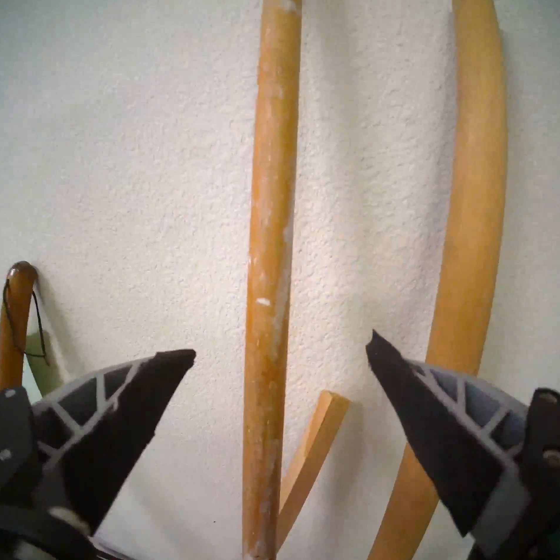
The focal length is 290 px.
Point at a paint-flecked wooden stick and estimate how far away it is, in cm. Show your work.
Pixel: (273, 176)
Edge pixels: (247, 282), (290, 284)
Apparent size = √((290 - 247)² + (284 - 282)²) = 43 px
Real size ≈ 2.2 cm
Depth = focal length · real size / apparent size = 290 · 2.2 / 43 = 14.8 cm
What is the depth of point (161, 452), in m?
0.333
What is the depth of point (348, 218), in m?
0.212
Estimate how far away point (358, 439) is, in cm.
26.6
